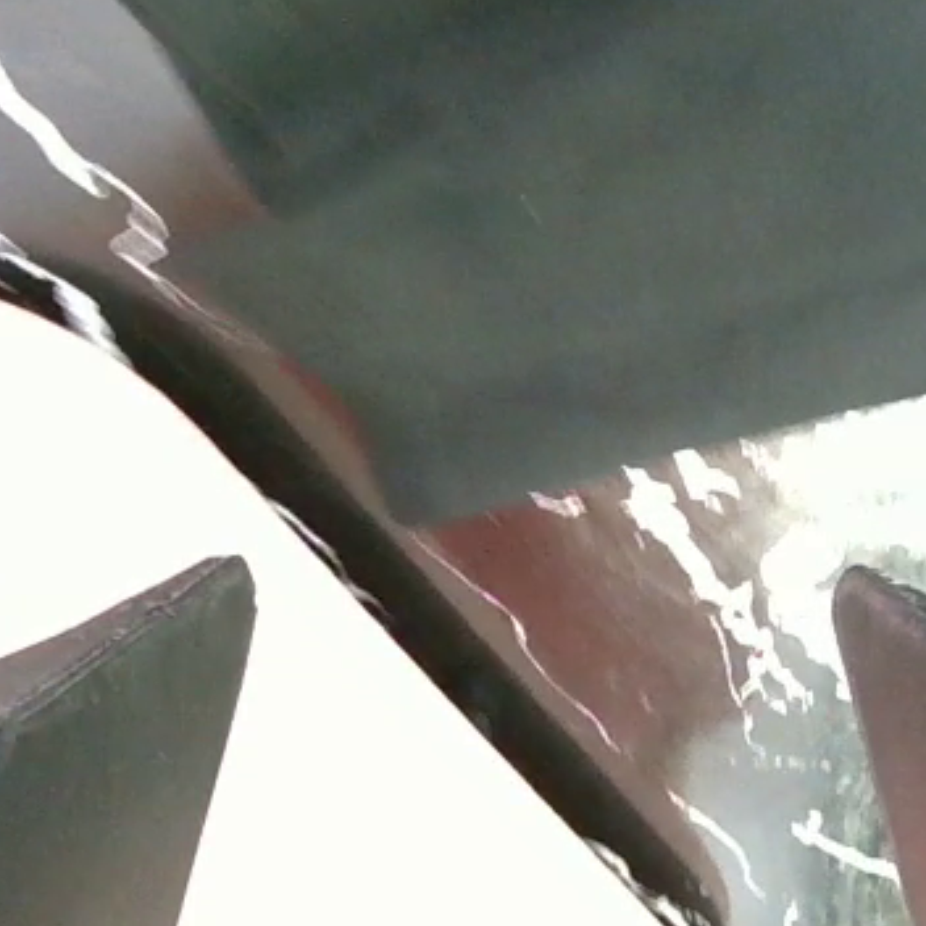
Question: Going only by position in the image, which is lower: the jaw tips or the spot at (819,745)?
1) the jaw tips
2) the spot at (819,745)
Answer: 2

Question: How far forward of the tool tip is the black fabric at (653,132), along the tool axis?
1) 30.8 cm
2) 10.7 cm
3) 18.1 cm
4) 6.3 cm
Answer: 2

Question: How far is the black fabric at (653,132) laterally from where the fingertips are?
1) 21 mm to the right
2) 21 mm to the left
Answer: 1

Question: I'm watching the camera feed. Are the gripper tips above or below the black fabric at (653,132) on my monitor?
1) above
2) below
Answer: 2

